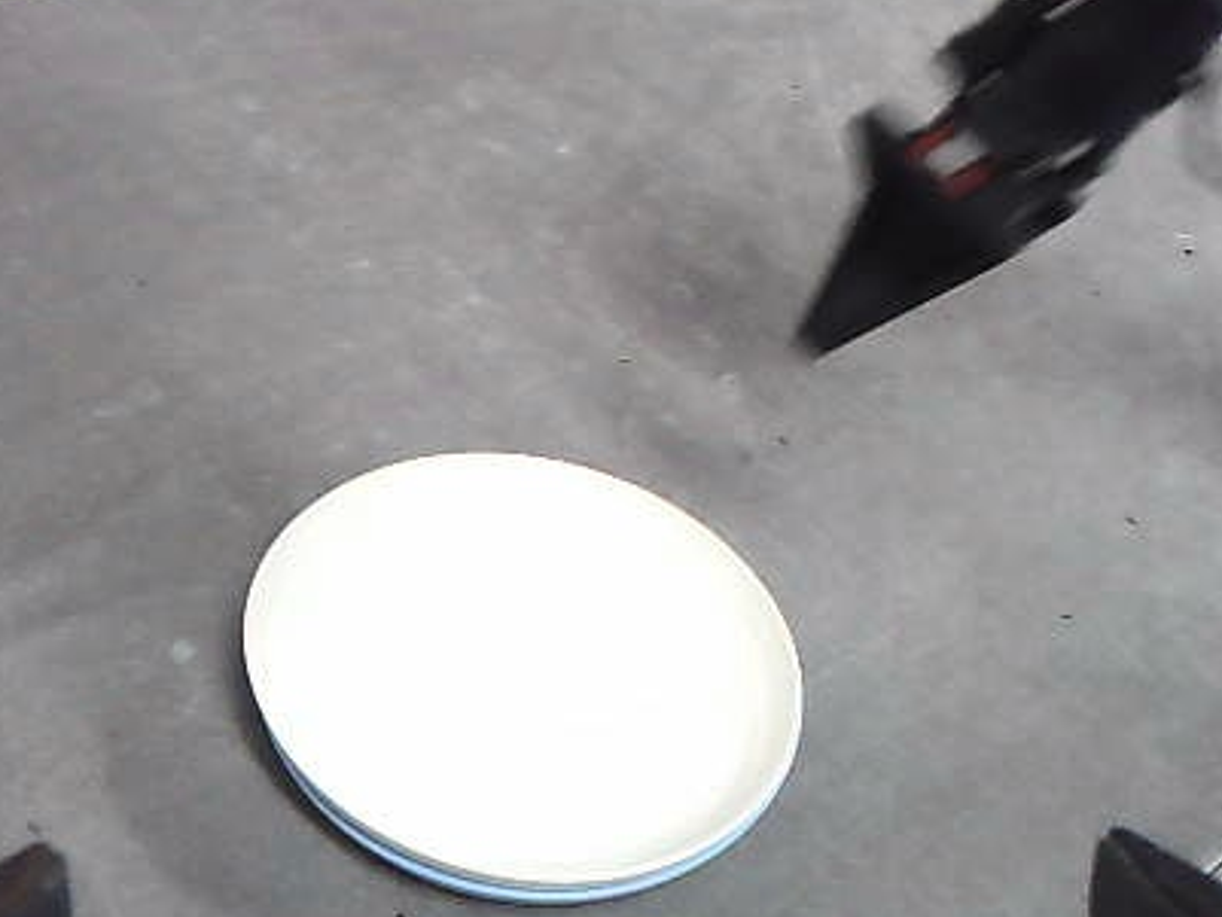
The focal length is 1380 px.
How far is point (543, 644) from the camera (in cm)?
52.7
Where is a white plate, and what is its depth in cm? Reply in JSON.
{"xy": [519, 671], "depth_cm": 51.7}
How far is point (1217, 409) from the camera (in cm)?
71.4
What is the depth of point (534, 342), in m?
0.666
